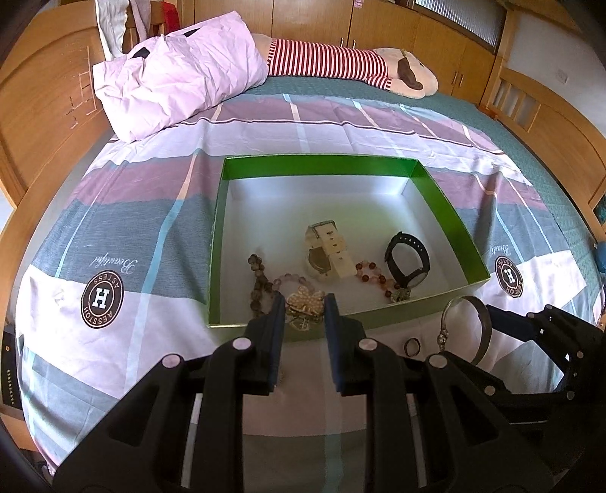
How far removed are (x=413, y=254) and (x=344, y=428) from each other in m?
0.230

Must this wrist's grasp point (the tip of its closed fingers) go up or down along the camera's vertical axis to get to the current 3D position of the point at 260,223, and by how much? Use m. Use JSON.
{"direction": "up", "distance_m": 0.058}

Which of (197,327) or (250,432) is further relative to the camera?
(197,327)

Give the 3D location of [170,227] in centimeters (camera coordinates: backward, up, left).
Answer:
(-28.4, 1.9, 18.2)

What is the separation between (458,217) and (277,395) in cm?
28.2

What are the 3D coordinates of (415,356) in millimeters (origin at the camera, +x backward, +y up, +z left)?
(-209, -125, -122)

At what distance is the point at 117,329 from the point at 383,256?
1.119 ft

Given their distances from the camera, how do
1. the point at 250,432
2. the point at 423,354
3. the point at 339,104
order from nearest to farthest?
the point at 250,432 < the point at 423,354 < the point at 339,104

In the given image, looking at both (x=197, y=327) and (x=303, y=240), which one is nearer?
(x=197, y=327)

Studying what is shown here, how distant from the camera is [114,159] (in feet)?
1.230

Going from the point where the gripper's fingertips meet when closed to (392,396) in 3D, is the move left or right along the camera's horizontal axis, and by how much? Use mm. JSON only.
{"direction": "right", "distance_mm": 26}

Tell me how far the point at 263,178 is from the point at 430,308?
0.842 ft

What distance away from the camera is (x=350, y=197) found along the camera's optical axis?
34.2 centimetres

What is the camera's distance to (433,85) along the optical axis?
0.800m

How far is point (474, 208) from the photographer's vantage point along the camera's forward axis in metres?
0.370

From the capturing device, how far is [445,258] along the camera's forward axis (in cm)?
26.8

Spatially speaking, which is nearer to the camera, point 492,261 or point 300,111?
point 492,261

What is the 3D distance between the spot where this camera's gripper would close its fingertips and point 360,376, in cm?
6.7

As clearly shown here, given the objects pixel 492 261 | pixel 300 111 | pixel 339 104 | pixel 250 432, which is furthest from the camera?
pixel 339 104

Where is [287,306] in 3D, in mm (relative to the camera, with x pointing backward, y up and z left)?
(-122, -35, 8)

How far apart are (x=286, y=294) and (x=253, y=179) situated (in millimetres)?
157

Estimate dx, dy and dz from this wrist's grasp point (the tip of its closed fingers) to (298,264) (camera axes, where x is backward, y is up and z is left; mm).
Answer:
(-138, 8, 4)

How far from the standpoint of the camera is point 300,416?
17.0 cm

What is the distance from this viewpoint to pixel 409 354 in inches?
8.28

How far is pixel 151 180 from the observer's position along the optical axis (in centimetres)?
34.2

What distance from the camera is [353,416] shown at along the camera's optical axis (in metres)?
0.171

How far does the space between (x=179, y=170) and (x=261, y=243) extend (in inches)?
8.86
